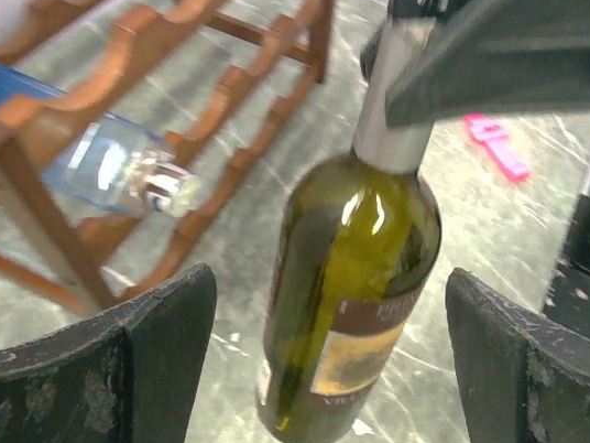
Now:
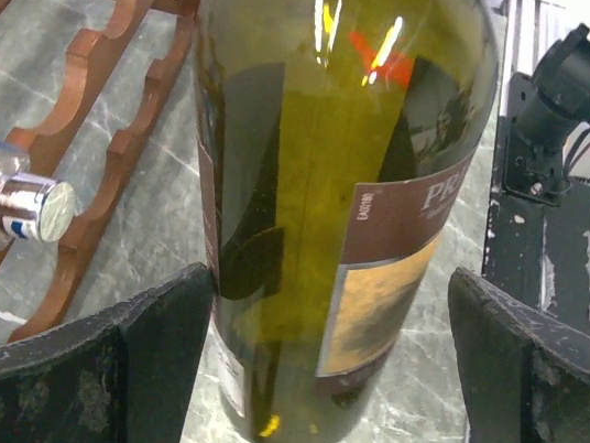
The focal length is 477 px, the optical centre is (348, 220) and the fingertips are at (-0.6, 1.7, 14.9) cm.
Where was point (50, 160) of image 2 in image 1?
[186, 159]
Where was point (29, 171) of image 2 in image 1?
[173, 163]
